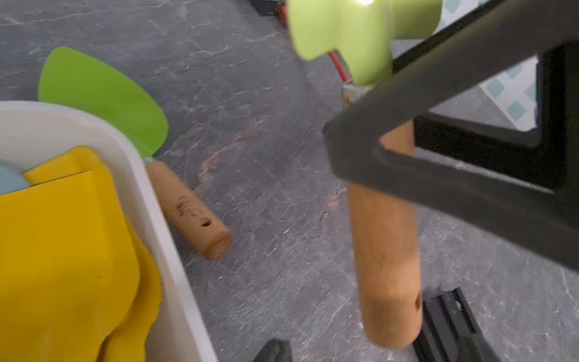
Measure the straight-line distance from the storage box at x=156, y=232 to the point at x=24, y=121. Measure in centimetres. Around 8.6 cm
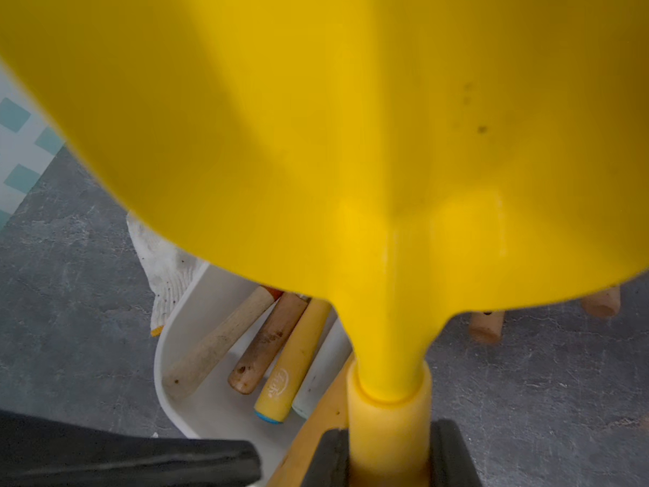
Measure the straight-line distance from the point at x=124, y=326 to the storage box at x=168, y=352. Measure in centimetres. Around 14.1 cm
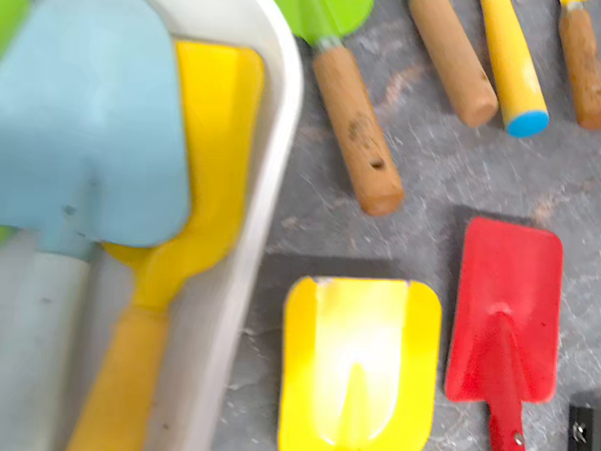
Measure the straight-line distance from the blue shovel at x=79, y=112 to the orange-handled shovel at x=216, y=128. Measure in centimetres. Around 4.7 cm
